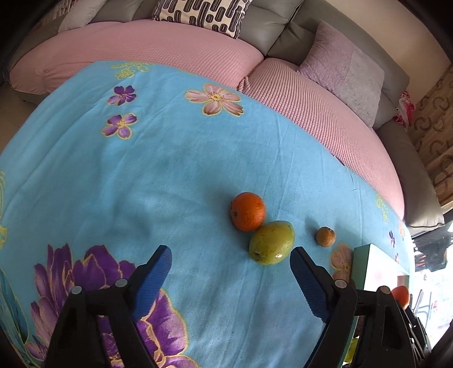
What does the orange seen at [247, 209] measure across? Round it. 3cm
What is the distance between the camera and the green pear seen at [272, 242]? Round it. 14cm
